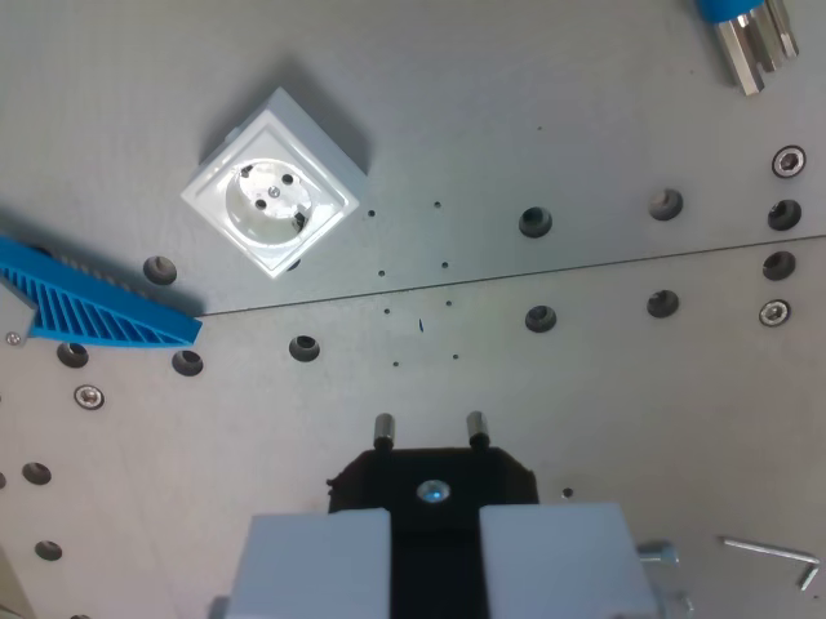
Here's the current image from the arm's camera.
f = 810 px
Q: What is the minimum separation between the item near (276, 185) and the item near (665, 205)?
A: 15.0 cm
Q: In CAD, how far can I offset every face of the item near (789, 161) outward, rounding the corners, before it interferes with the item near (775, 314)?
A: 7.2 cm
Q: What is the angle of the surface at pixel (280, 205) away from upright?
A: 86 deg
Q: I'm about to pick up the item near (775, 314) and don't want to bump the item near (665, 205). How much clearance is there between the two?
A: 8.0 cm
